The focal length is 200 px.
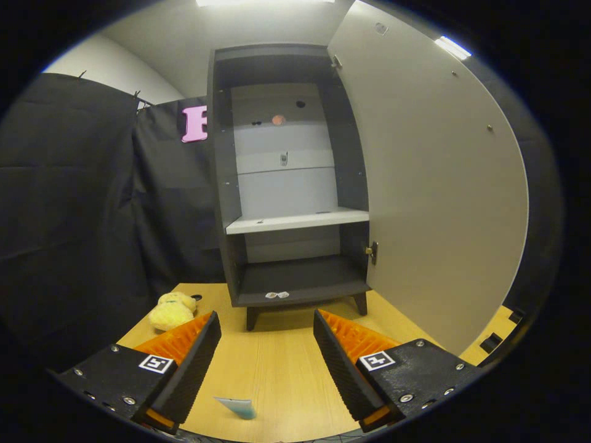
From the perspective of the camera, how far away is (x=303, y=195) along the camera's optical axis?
683 mm

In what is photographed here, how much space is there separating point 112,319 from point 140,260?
0.38 metres

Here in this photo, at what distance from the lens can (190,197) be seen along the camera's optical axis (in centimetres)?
86.3

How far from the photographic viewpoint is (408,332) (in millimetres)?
359

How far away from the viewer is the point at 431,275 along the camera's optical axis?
253 mm

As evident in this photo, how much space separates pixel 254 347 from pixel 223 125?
2.118ft

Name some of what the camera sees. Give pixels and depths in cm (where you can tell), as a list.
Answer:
- dark bottom shelf (301, 279): 48.9 cm
- yellow plush toy (172, 311): 39.3 cm
- small light-blue scrap (237, 406)
- wooden table (276, 369): 29.1 cm
- dark cabinet (295, 184): 67.5 cm
- white shelf (298, 220): 44.2 cm

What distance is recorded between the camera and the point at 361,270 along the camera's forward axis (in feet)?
1.67

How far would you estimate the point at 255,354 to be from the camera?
33.7 cm

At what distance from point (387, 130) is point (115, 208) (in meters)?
1.08

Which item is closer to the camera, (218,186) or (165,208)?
(218,186)

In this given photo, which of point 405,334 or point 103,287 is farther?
point 103,287

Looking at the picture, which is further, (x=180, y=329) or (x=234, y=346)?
(x=234, y=346)

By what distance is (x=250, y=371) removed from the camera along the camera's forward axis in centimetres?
28.2

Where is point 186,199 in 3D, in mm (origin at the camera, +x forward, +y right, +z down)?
(859, -514, -129)

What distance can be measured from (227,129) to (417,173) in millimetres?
513

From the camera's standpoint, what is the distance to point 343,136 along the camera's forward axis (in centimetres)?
54.1

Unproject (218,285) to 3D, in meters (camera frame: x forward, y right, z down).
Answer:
(0.697, -0.289, 0.281)
